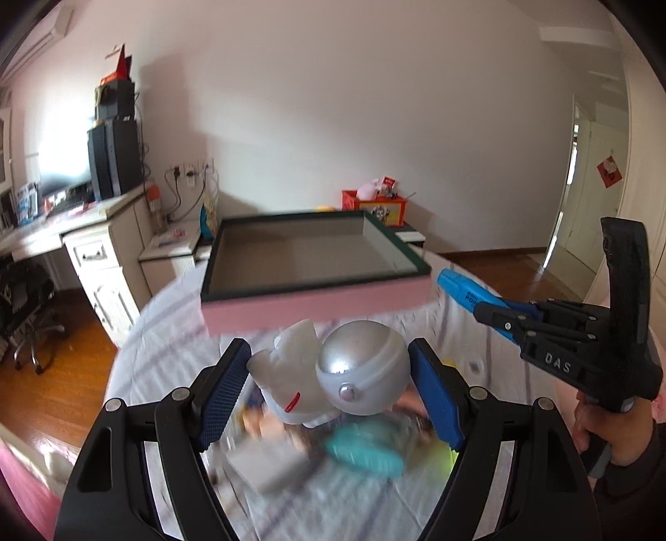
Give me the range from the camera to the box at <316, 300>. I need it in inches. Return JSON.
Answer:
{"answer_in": 11.3}
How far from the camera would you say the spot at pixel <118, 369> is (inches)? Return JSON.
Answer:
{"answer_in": 8.1}
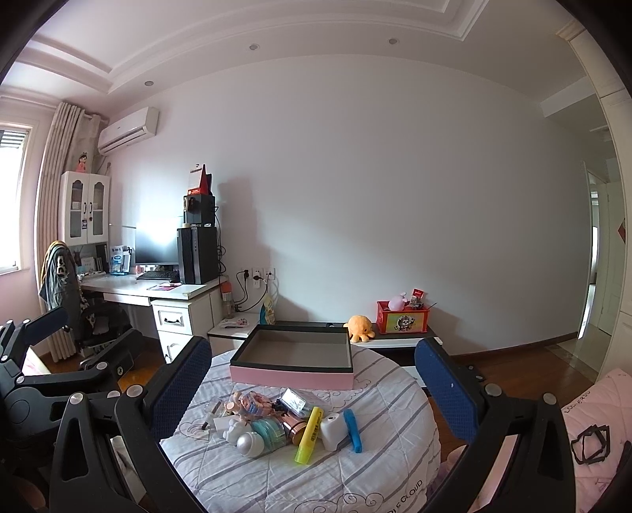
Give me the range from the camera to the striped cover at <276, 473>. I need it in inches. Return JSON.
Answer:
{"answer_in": 10.5}
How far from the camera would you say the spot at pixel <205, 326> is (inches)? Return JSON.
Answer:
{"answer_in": 56.2}
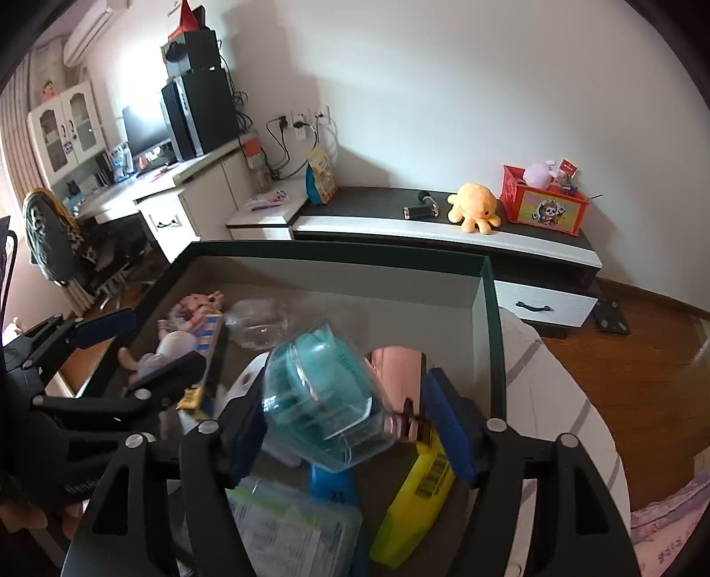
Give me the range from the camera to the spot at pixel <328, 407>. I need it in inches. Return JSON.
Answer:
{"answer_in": 3.6}
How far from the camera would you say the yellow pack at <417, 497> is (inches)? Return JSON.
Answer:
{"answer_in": 4.2}
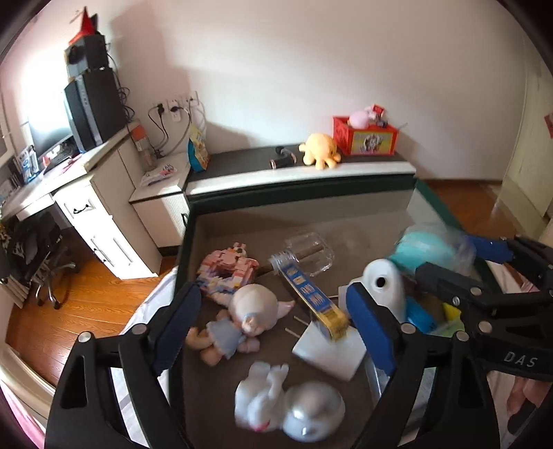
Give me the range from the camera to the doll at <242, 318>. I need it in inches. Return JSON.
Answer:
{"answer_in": 5.6}
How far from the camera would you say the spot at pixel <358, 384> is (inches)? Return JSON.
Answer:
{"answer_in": 4.7}
